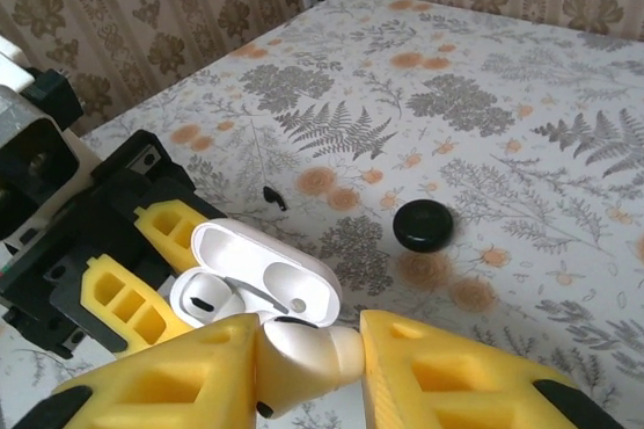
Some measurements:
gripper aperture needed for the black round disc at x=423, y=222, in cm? The black round disc at x=423, y=222: about 4.6 cm.
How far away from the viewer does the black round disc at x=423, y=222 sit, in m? The camera is 0.363 m from the black round disc at x=423, y=222.
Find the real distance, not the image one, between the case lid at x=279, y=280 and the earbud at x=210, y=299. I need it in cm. It's about 2.6 cm.
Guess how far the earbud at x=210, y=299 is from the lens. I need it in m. Its depth is about 0.159 m.
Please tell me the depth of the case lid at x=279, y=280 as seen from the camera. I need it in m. Roughly 0.158 m from the viewpoint.
